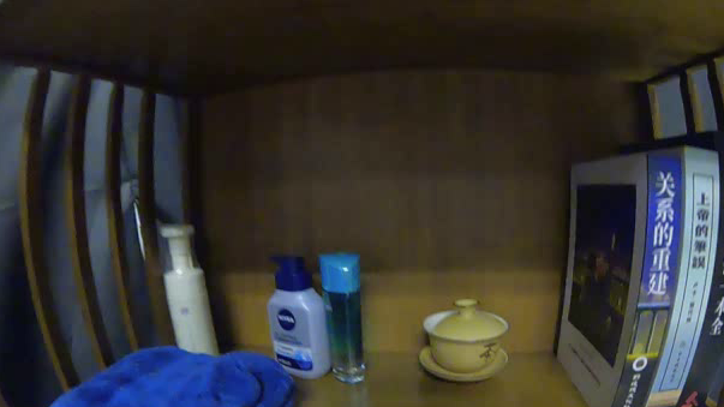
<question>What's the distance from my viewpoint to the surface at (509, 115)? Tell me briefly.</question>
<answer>Roughly 44.5 cm from the viewpoint.</answer>
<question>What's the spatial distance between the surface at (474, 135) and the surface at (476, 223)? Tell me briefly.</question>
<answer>Somewhere around 12.7 cm.</answer>
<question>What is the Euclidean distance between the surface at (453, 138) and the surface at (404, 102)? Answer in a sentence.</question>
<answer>It's about 8.2 cm.</answer>
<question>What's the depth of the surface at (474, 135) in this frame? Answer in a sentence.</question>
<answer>The surface at (474, 135) sits about 45.8 cm away.</answer>
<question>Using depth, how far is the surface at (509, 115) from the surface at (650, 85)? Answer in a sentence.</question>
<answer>It comes to 20.2 cm.</answer>
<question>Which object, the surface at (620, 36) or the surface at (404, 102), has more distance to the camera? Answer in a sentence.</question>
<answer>The surface at (404, 102) lies farther out.</answer>
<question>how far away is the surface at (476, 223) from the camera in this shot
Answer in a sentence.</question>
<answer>I'd say 45.7 cm.</answer>
